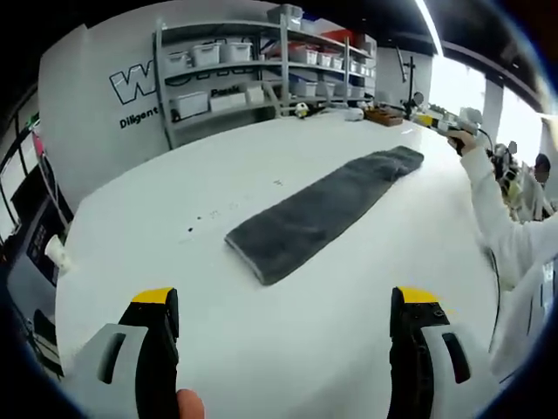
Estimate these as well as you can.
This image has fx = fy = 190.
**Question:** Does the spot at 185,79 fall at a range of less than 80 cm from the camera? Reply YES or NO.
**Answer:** NO.

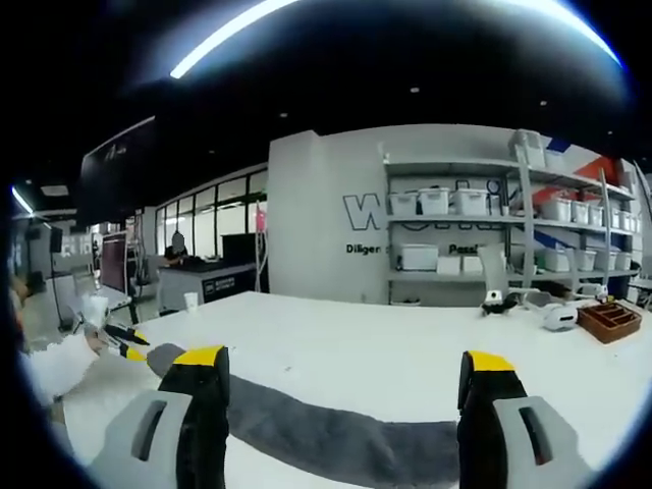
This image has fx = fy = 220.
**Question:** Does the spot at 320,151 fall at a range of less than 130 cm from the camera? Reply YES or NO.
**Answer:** NO.

